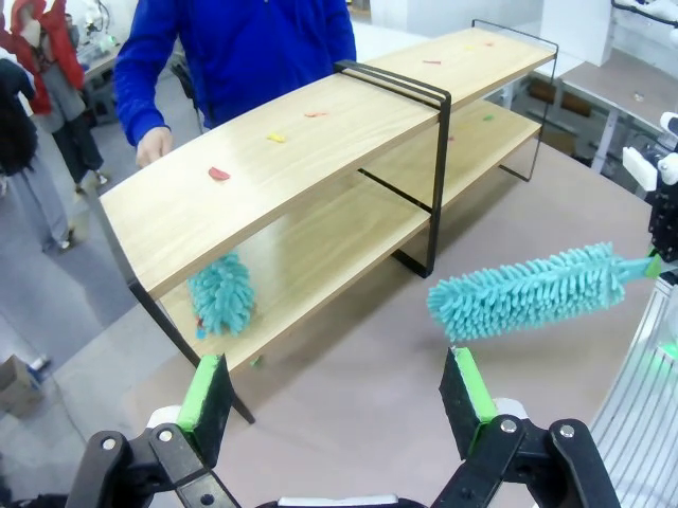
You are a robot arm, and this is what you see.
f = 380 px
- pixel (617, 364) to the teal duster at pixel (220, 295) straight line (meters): 0.659
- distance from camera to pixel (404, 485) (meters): 0.475
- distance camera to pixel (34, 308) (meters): 1.737
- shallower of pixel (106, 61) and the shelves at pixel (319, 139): shelves at pixel (319, 139)
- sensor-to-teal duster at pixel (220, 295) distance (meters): 0.453
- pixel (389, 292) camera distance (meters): 0.694
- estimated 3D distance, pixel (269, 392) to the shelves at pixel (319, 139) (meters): 0.398
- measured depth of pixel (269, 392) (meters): 0.590
